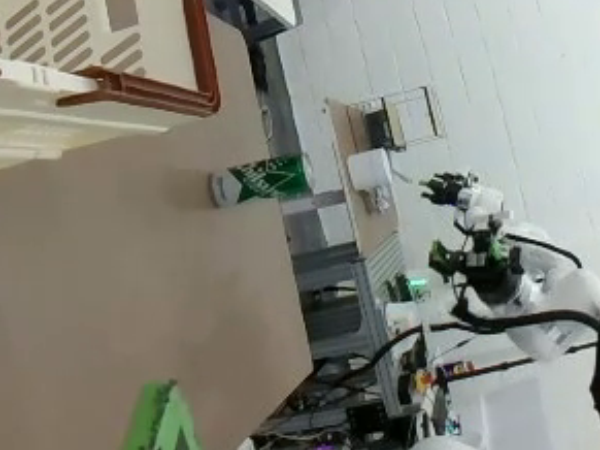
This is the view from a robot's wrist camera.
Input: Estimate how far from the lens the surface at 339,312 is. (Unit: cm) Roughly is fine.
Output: 292 cm
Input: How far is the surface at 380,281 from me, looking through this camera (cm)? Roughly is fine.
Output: 279 cm
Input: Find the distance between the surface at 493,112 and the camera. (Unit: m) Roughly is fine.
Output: 3.93 m
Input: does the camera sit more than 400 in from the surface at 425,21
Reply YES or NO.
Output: NO
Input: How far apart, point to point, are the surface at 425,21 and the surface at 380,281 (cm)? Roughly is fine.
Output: 185 cm
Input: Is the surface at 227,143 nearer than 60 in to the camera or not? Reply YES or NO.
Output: YES
